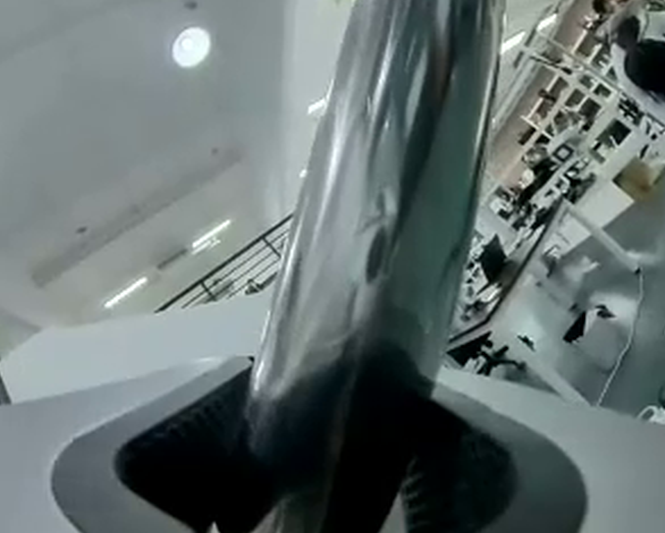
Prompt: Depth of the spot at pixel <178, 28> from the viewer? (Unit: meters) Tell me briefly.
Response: The camera is separated from the spot at pixel <178, 28> by 4.034 m.

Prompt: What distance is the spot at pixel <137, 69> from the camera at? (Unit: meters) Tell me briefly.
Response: Looking through the camera, the spot at pixel <137, 69> is about 4.149 m away.

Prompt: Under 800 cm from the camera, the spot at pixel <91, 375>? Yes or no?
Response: Yes

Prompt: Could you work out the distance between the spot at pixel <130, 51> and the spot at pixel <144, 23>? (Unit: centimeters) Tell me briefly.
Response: Going straight from the spot at pixel <130, 51> to the spot at pixel <144, 23> covers 45.0 cm.

